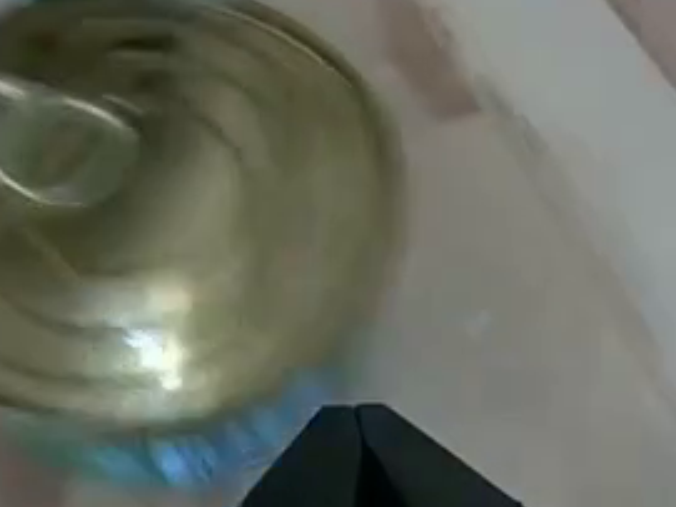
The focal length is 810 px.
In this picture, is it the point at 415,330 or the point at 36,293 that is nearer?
the point at 36,293

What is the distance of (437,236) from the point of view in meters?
0.165

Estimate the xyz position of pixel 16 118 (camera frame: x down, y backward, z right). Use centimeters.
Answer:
(-2.2, -13.1, -5.3)

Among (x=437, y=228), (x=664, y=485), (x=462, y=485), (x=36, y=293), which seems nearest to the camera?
(x=462, y=485)

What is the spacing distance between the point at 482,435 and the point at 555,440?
0.52 inches

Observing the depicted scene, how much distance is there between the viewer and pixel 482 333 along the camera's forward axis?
155mm

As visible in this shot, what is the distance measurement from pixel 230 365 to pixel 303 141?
41 millimetres

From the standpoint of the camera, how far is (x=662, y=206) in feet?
0.575

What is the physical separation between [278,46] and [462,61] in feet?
0.198

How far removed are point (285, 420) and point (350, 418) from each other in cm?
4.1

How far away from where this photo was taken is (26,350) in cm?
12.0

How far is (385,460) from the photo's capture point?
0.281 feet

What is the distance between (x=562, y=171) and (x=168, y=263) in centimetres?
9.2

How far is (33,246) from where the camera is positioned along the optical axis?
12.5 cm

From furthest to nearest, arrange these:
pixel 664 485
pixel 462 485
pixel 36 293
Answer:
1. pixel 664 485
2. pixel 36 293
3. pixel 462 485

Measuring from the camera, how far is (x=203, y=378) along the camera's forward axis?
124 millimetres

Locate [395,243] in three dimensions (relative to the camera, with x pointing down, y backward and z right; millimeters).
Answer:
(-2, -164, 11)

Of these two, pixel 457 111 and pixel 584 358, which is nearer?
pixel 584 358

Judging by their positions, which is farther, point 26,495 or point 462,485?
point 26,495

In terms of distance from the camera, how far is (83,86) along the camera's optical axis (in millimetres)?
136

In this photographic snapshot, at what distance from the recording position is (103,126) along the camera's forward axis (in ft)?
0.436

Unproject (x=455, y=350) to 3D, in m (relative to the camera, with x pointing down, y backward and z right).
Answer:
(0.018, -0.153, 0.022)
